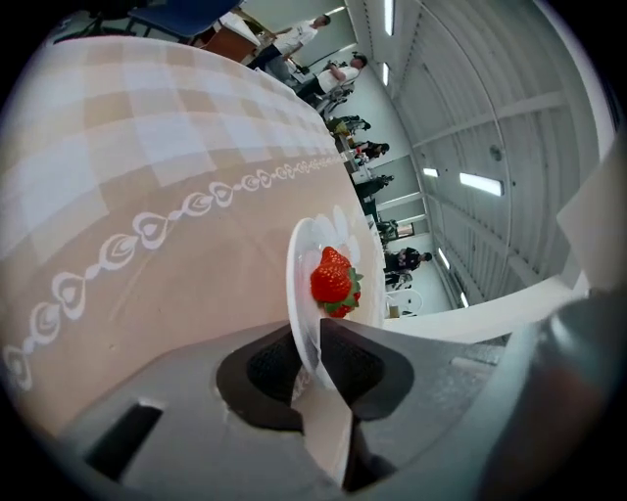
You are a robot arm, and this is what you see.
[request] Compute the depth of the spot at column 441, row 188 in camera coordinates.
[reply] 336.0 centimeters.
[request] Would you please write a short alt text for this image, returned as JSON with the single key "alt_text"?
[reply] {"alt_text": "Wide-angle sideways view of a gripper by a white plate with red fruit on a checked and patterned tablecloth, with people in the background."}
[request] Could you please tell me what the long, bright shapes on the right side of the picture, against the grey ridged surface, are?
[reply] Ceiling lights
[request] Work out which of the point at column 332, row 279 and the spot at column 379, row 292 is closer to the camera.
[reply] The point at column 332, row 279.
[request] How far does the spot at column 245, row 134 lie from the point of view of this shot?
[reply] 11.8 centimeters.
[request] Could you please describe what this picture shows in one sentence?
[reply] A fisheye view, turned on its side, shows a gripper at a white plate with red strawberry fruit on a beige patterned tablecloth, with several people in the background of a large indoor space.
